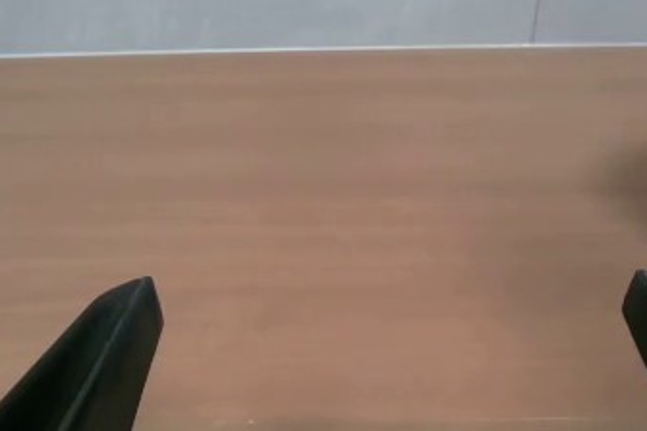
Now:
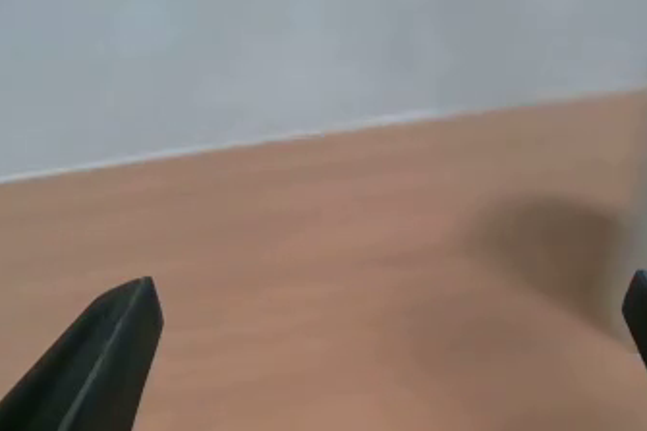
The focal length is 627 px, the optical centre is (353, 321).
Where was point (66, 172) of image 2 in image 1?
[174, 55]
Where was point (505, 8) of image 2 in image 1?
out of view
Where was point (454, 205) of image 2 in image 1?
[579, 141]
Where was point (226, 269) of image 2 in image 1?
[322, 171]
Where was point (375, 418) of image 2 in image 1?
[457, 345]
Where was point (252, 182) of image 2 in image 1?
[361, 88]
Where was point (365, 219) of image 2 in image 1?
[478, 141]
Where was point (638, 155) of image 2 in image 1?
out of view
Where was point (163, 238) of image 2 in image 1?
[261, 131]
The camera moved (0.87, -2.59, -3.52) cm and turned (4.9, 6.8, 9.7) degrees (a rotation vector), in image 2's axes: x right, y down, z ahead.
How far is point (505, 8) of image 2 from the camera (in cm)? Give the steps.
Same point in image 1: out of view, so can't triangulate
Depth ≈ 82.6 cm
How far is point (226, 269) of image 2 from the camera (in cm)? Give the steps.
Same point in image 1: (322, 171)
Lens distortion: small
With the camera's turn undone = (322, 171) rotated by (-4.9, -6.8, -9.7) degrees = (228, 238)
Disparity in y = 238 - 269 = -31 px
Pixels from centre = 238 - 321 = -83 px
Depth = (focal length * move down - pixels from centre * move ahead) / disparity = (627 * (-2.59) - (-83) * (-3.52)) / (-31) = (-1623.93 - 292.16) / (-31) = -1916.09 / (-31) = 61.8 cm
